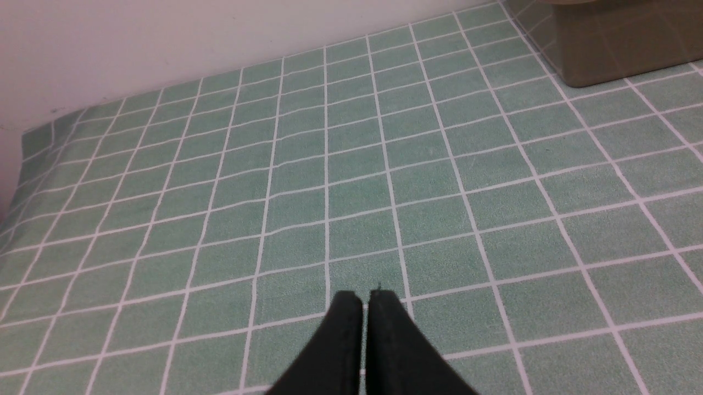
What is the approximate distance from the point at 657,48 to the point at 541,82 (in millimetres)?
83

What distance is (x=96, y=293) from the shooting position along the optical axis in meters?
0.333

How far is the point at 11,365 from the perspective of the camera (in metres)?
0.302

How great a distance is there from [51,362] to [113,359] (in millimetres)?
42

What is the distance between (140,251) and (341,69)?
26.0cm

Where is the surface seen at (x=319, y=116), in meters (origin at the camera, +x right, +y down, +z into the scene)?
(-0.031, -0.077, 0.438)

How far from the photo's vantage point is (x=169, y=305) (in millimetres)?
311

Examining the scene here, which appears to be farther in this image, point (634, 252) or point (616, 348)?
point (634, 252)

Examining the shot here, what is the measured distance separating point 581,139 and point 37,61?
0.572 m

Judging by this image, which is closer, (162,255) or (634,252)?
(634,252)

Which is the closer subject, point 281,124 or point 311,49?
point 281,124

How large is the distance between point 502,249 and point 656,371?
0.096 metres

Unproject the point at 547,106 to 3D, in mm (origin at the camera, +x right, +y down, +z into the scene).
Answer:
(148, -75, 382)

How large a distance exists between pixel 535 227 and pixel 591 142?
0.091 m

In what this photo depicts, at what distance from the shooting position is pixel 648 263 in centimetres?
26.5

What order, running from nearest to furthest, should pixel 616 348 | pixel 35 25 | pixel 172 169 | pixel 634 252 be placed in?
pixel 616 348 → pixel 634 252 → pixel 172 169 → pixel 35 25

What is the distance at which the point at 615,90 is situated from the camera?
0.380 m

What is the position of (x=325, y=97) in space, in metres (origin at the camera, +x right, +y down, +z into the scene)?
(-0.026, -0.098, 0.459)

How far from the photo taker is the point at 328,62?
20.12 inches

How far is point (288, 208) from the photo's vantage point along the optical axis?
1.170ft

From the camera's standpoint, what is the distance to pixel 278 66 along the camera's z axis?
0.529m

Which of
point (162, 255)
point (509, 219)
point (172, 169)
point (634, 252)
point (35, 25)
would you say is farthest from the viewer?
point (35, 25)

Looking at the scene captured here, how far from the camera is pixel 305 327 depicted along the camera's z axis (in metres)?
0.279
